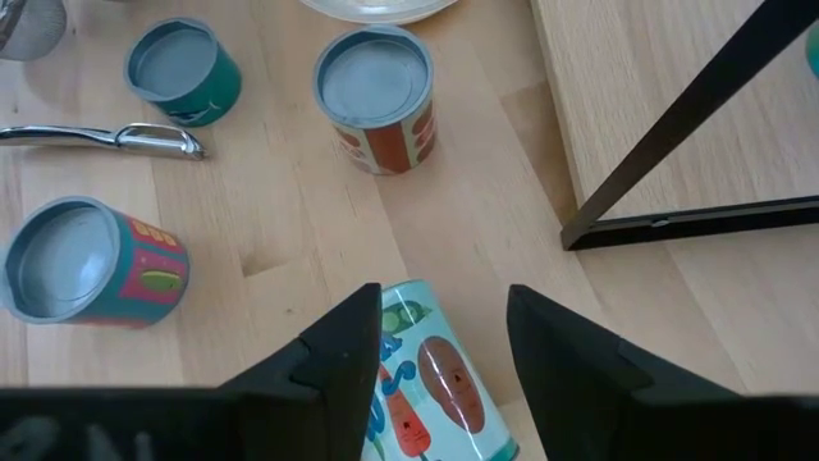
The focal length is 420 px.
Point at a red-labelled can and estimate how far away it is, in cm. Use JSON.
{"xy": [375, 95], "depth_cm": 21.6}
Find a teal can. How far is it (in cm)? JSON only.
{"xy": [183, 68], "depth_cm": 26.8}
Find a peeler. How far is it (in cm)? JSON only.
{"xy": [109, 136], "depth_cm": 27.4}
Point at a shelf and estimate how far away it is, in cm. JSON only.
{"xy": [666, 88], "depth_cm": 20.9}
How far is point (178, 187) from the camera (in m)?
0.273
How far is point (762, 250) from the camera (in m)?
0.224
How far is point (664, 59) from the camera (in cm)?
21.4
